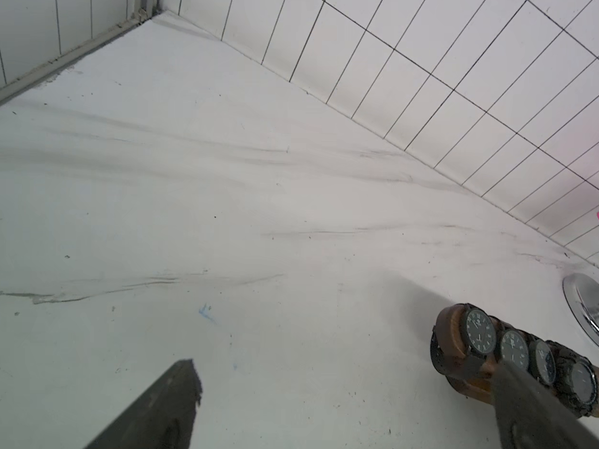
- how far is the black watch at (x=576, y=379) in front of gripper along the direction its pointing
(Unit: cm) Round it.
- ~15 centimetres.
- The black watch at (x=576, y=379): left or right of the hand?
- Right.
